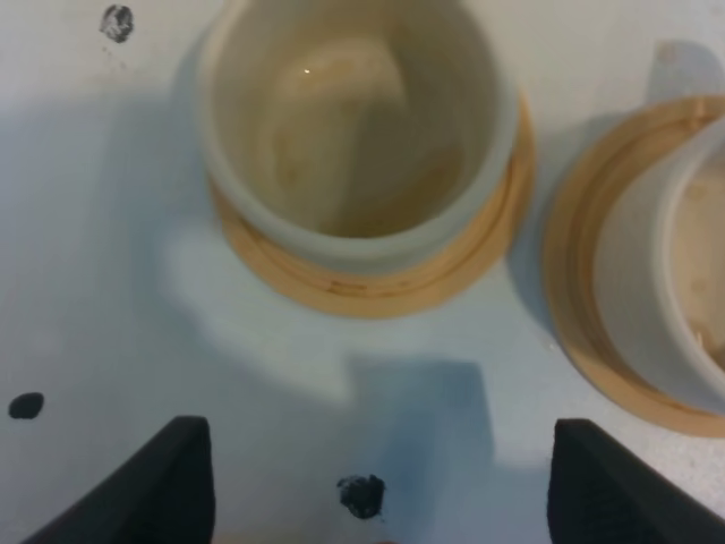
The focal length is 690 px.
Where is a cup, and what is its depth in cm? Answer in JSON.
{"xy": [358, 119], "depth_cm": 15.1}
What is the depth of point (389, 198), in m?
0.150
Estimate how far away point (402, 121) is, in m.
0.150
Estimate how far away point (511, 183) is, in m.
0.153
